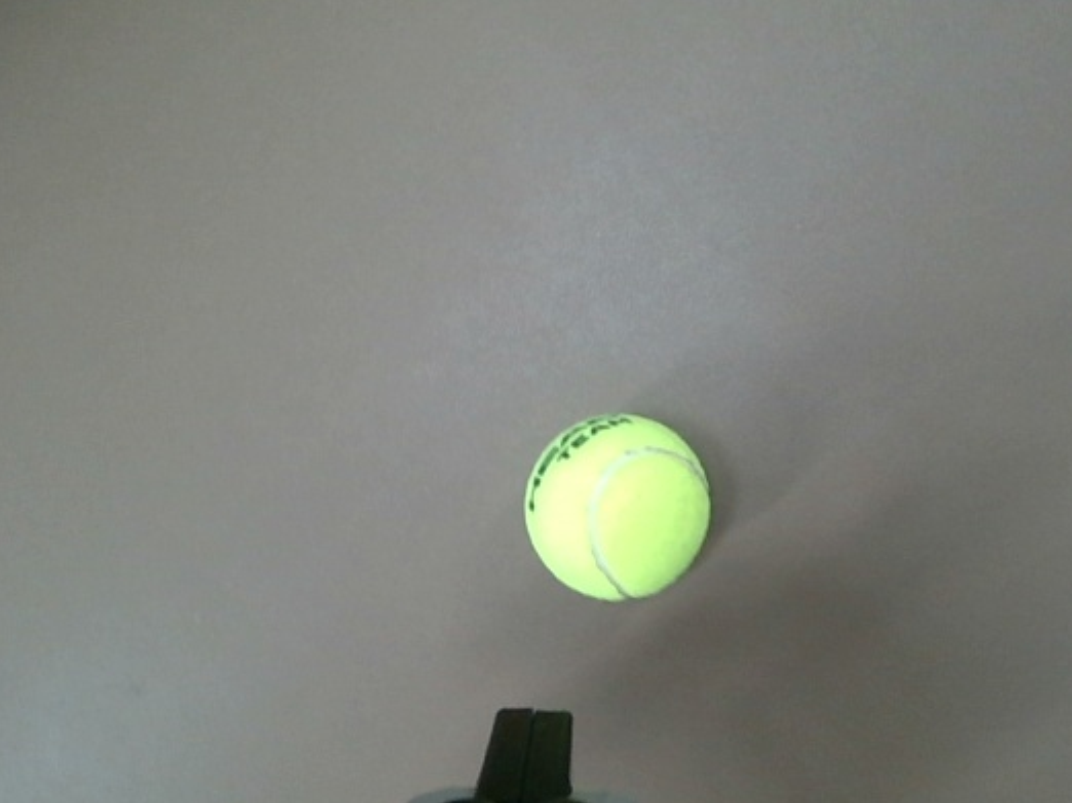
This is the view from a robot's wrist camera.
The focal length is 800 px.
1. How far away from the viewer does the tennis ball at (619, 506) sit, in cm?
26.3 cm.
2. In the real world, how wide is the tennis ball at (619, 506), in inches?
2.5 in.
